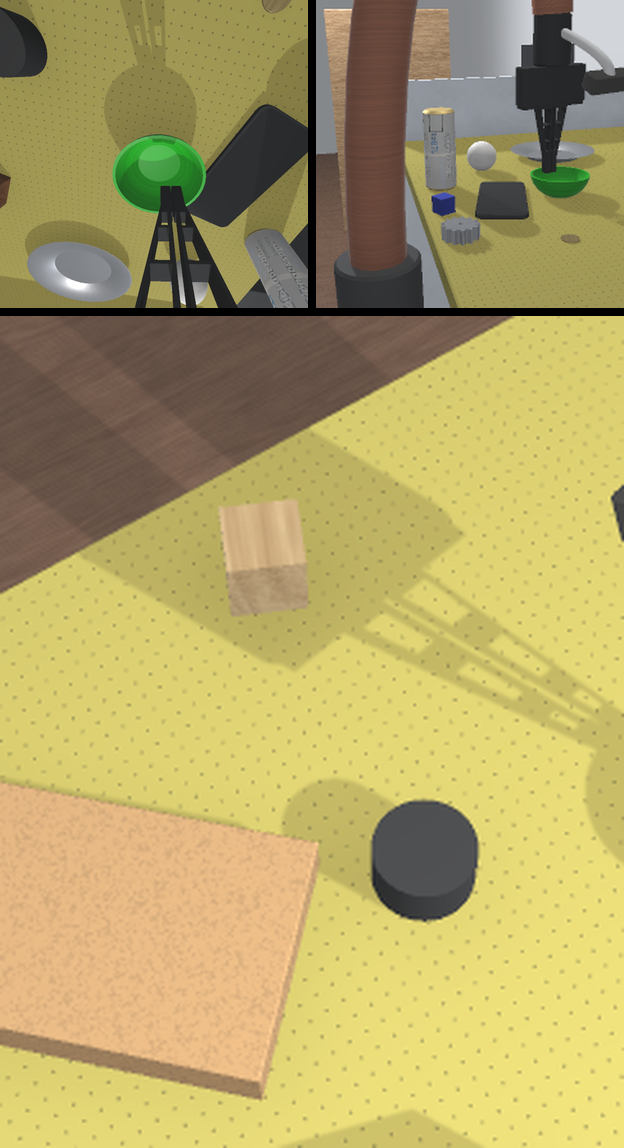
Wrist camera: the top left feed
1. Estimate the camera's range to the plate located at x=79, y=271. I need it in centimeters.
Approximately 30.1 cm.
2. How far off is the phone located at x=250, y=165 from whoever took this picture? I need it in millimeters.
That's 184 mm.
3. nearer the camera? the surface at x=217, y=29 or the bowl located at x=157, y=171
The closer one is the surface at x=217, y=29.
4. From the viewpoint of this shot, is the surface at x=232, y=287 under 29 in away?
yes
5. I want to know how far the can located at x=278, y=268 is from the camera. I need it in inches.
I'd estimate 7.5 in.
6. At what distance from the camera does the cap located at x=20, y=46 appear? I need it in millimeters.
It's about 126 mm away.
